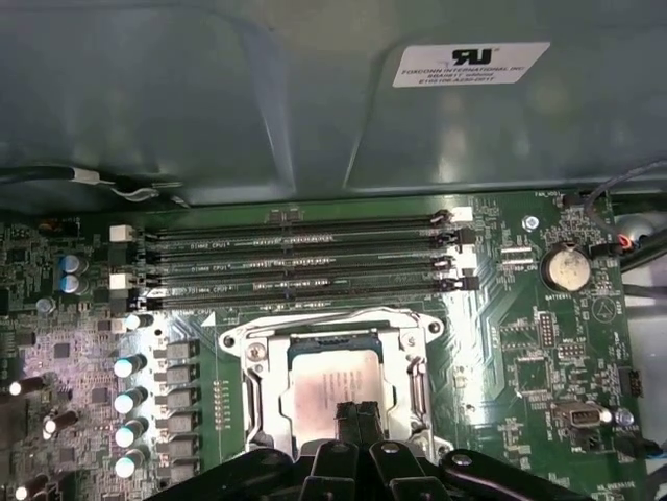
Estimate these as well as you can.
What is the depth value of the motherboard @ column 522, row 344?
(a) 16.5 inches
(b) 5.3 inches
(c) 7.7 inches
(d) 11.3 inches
c
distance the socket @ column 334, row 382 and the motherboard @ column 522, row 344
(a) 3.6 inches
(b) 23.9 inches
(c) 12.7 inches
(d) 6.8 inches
a
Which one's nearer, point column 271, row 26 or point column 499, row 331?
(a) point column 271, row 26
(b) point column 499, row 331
a
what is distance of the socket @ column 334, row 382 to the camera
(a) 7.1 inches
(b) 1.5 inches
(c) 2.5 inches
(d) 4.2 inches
a
